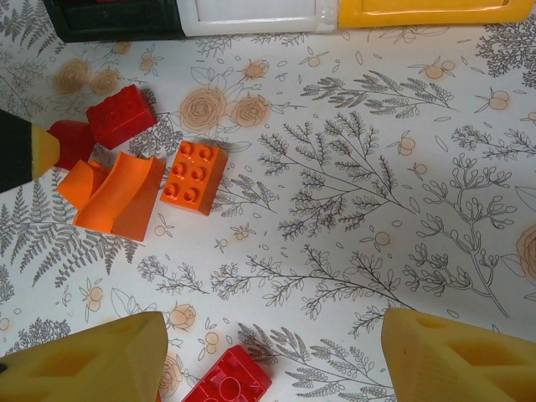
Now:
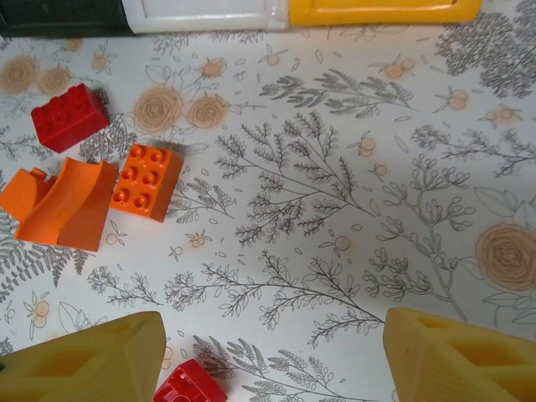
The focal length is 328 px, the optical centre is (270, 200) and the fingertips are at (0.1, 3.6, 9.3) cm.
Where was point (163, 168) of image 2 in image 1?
[211, 164]
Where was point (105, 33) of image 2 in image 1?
[151, 37]
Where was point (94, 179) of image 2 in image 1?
[144, 173]
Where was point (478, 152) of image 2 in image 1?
[520, 151]
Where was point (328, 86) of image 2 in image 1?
[368, 87]
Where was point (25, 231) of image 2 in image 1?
[82, 219]
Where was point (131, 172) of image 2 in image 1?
[180, 168]
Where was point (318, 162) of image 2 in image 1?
[359, 160]
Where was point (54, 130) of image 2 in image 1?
[108, 127]
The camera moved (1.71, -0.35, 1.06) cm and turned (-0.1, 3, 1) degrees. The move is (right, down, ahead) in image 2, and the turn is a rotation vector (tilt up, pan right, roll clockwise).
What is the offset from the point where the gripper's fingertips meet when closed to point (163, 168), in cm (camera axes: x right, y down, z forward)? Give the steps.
In image 1: (211, 164)
Lens distortion: small
With the camera's turn undone = (211, 164) rotated by (0.1, -3, -1) degrees = (192, 164)
Disparity in x = 192 − 163 = 29 px
Pixels from centre = 192 − 270 = -78 px
Depth = (focal length × move right − pixels from centre × move ahead) ÷ disparity = (328 × 1.71 − (-78) × 1.06) ÷ 29 = (560.88 − (-82.68)) ÷ 29 = 643.56 ÷ 29 = 22.2 cm
Right of the camera = (x − centre x) × depth ÷ focal length = (163 − 270) × 22.2 ÷ 328 = -7.2 cm
Down from the camera = (y − centre y) × depth ÷ focal length = (168 − 200) × 22.2 ÷ 328 = -2.2 cm
Offset = (right, down, depth) − fingertips = (-7.2, -2.2, 22.2) − (0.1, 3.6, 9.3) = (-7.3, -5.8, 12.9) cm
Between the fingers? no
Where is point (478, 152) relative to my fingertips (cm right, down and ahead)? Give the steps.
In image 1: (520, 151)
Lens distortion: small
With the camera's turn undone = (520, 151) rotated by (0.1, -3, -1) degrees = (493, 148)
Disparity in x = 493 − 478 = 15 px
Pixels from centre = 493 − 270 = 223 px
Depth = (focal length × move right − pixels from centre × move ahead) ÷ disparity = (328 × 1.71 − 223 × 1.06) ÷ 15 = (560.88 − 236.38) ÷ 15 = 324.5 ÷ 15 = 21.6 cm
Right of the camera ≈ 13.8 cm
Down from the camera ≈ -3.3 cm
Offset = (right, down, depth) − fingertips = (13.8, -3.3, 21.6) − (0.1, 3.6, 9.3) = (13.7, -6.9, 12.3) cm
Between the fingers? no
